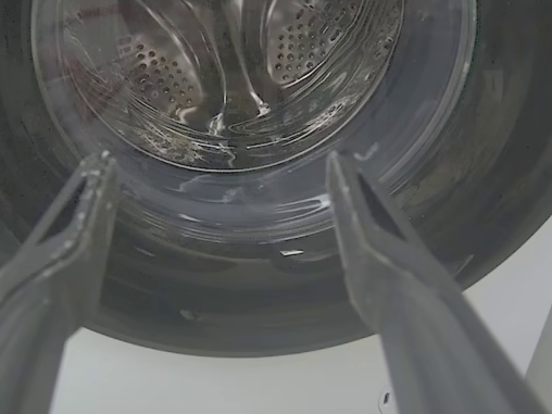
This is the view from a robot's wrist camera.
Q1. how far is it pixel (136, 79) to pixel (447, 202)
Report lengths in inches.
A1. ~10.6 inches

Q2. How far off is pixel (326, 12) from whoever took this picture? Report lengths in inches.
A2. ~16.4 inches

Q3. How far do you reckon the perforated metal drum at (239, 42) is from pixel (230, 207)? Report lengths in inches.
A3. ~5.5 inches

